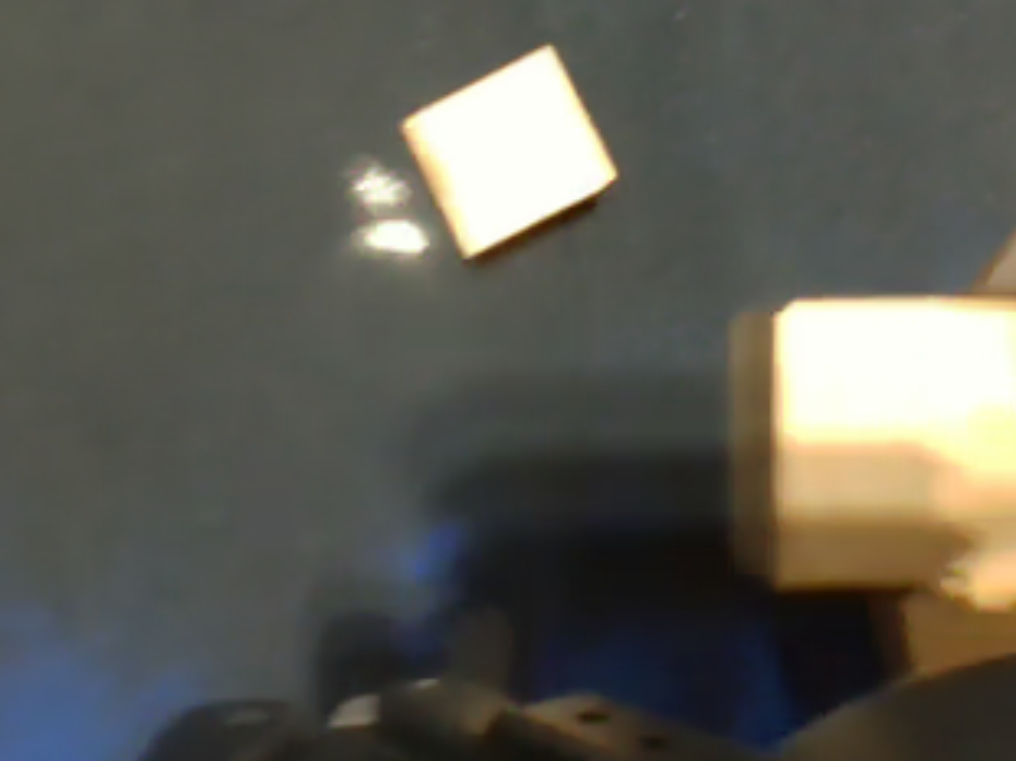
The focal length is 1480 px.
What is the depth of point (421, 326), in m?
0.315
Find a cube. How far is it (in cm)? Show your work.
Position in the image: (889, 388)
Opposite edges: (889, 300), (889, 585)
Apparent span = 585 - 300 = 285 px
Real span: about 5.2 cm
Depth = focal length * real span / apparent span = 1480 * 5.2 / 285 = 27.0 cm
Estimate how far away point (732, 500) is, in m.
0.317
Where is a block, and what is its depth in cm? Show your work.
Position in the image: (512, 155)
Opposite edges: (433, 190), (586, 114)
Apparent span = sqrt((586 - 433)^2 + (190 - 114)^2) = 171 px
Real span: about 3.3 cm
Depth = focal length * real span / apparent span = 1480 * 3.3 / 171 = 28.6 cm
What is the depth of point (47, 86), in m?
0.312
